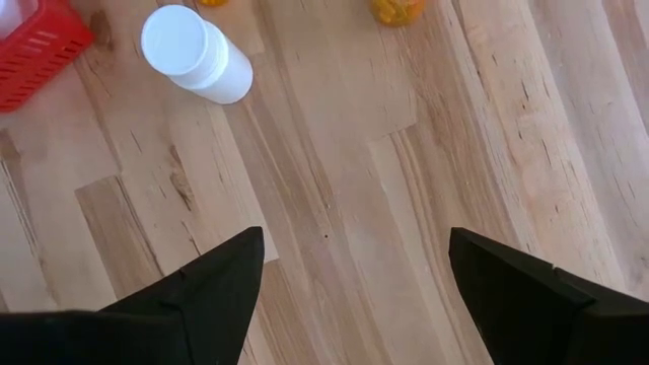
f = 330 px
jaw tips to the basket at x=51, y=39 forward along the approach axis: 13.3cm
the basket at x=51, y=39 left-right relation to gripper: Left
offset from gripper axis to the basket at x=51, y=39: 19.0cm left, 6.9cm up
